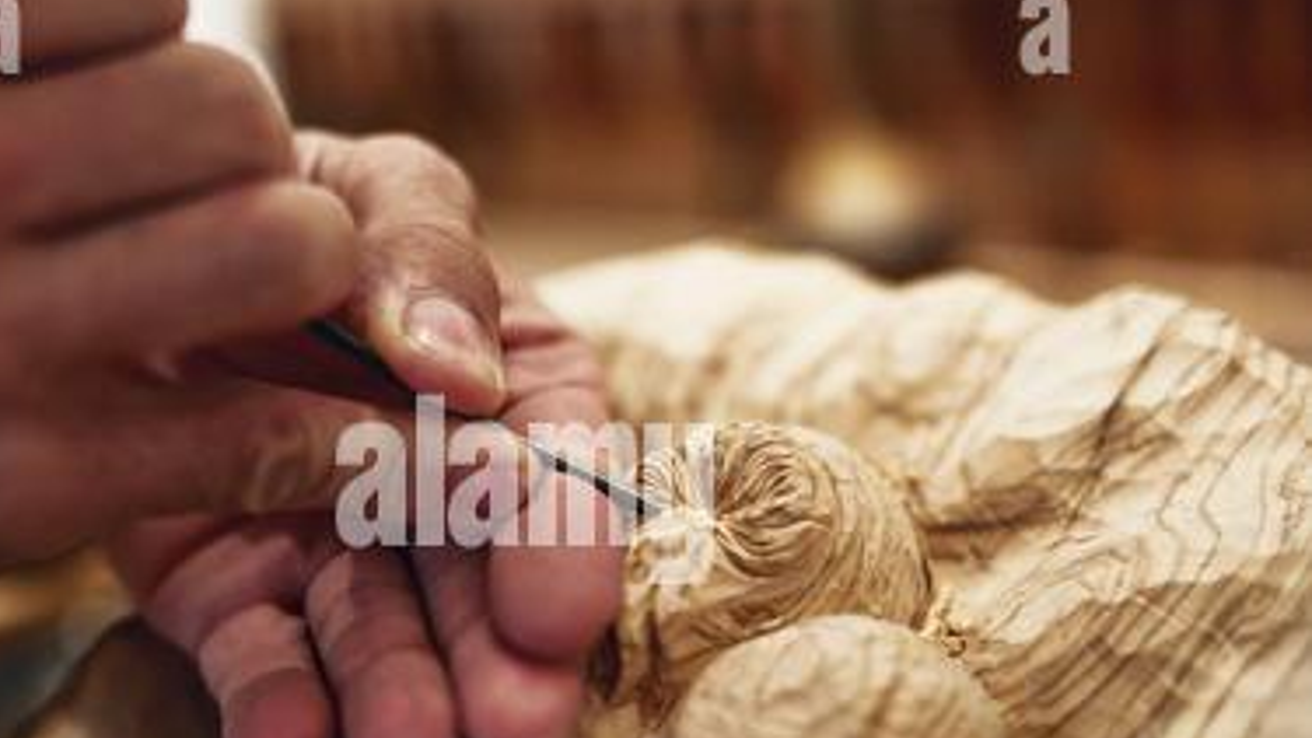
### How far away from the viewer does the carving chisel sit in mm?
432

